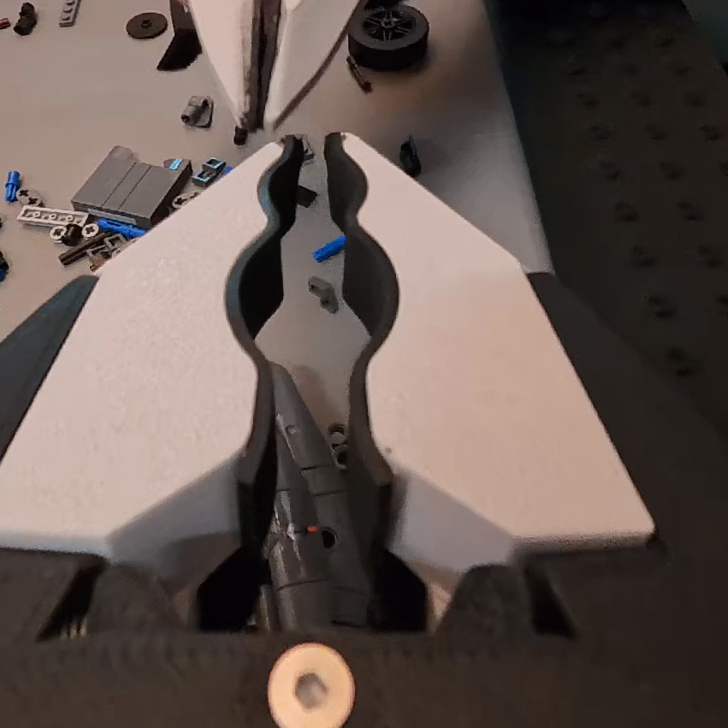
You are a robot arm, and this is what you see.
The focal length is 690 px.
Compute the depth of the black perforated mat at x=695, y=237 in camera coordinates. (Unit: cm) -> about 26.1 cm
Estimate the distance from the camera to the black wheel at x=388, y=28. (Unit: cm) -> about 33.5 cm
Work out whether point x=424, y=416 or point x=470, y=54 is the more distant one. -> point x=470, y=54
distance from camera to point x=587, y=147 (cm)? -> about 28.3 cm
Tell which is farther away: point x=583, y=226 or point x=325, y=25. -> point x=583, y=226
